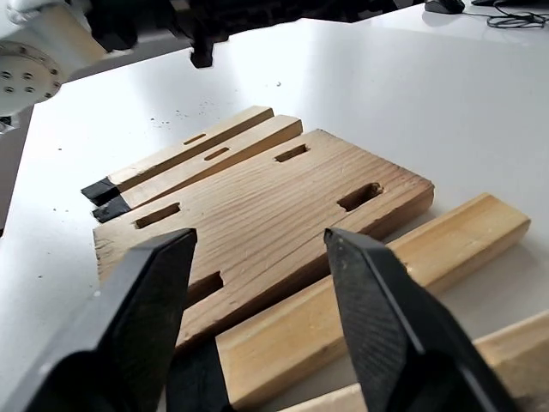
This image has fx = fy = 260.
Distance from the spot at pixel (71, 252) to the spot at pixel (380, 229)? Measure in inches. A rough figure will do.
10 in
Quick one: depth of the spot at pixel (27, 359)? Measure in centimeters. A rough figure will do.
16 cm
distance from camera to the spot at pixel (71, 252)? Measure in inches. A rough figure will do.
9 in
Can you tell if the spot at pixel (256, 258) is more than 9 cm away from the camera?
Yes
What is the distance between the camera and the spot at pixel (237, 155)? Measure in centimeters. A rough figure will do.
27 cm
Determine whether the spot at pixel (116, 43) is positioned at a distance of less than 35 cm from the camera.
Yes
